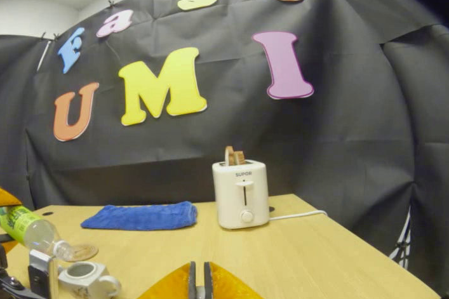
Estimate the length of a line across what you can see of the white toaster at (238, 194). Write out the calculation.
Real size ≈ 12.2 cm
Opposite edges: (215, 196), (267, 192)
Size in pixels = sqrt((267 - 215)^2 + (196 - 192)^2) = 52 px
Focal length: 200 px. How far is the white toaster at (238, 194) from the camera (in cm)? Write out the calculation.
Depth = focal length * real size / size in pixels = 200 * 12.2 / 52 = 46.9 cm
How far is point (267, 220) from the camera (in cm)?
45.8
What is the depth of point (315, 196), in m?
0.611
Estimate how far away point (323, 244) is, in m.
0.313
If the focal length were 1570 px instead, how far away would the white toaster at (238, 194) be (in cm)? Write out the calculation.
Depth = focal length * real size / size in pixels = 1570 * 12.2 / 52 = 368.3 cm
